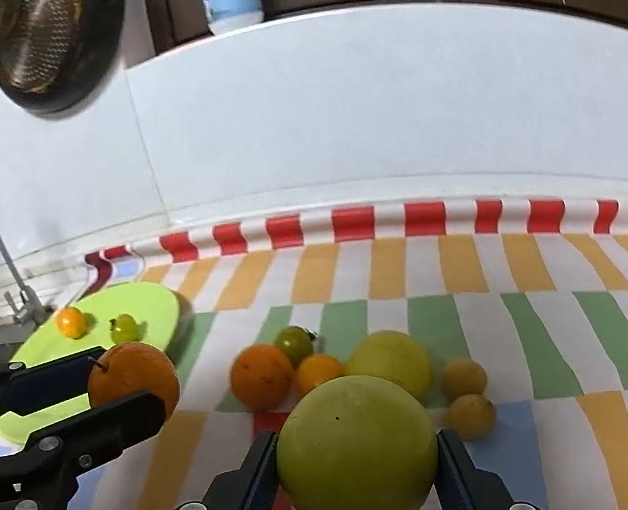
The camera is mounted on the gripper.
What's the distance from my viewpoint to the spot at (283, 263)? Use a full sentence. The spot at (283, 263) is at a depth of 40.3 centimetres.
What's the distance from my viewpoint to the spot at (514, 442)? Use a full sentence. The spot at (514, 442) is at a depth of 17.5 centimetres.
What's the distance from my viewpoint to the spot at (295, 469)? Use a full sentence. The spot at (295, 469) is at a depth of 9.0 centimetres.
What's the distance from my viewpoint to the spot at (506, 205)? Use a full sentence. The spot at (506, 205) is at a depth of 36.7 centimetres.
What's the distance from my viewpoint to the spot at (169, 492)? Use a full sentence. The spot at (169, 492) is at a depth of 18.8 centimetres.
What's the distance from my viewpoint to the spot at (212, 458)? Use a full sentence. The spot at (212, 458) is at a depth of 20.8 centimetres.
